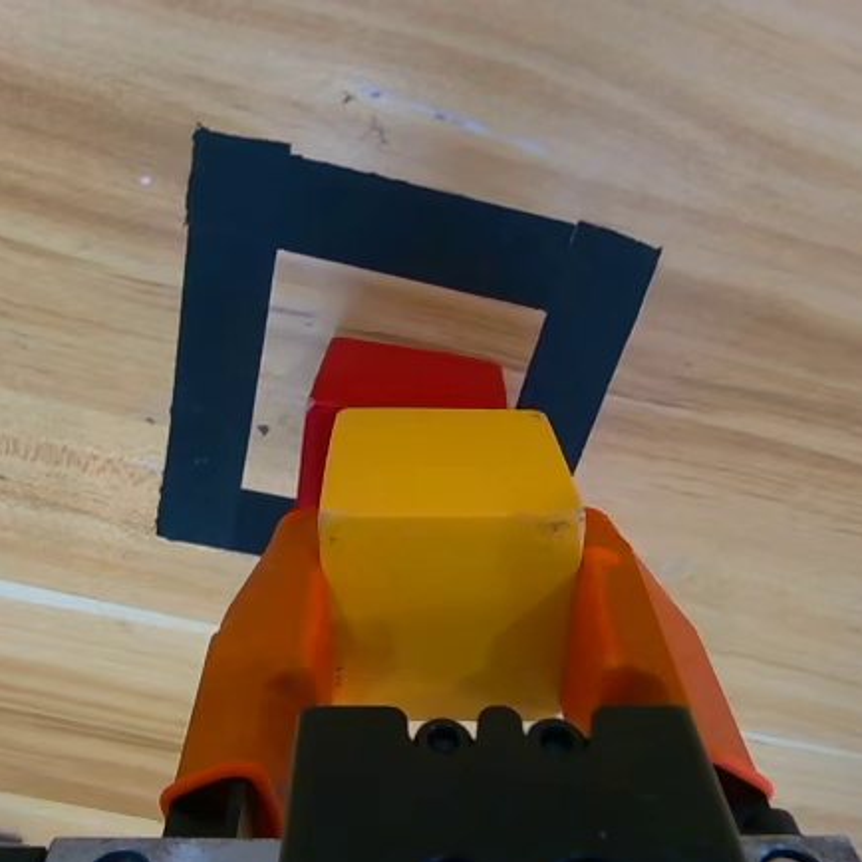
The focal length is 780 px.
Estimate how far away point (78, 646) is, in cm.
23.0
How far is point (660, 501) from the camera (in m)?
0.201
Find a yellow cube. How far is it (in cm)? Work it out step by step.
Location: (447, 511)
Edge pixels: (322, 564), (578, 564)
Size in the image = 578 - 322 = 256 px
Physical size ≈ 4.0 cm
Distance from the camera = focal length * physical size / size in the image = 780 * 4.0 / 256 = 12.2 cm
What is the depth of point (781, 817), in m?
0.089
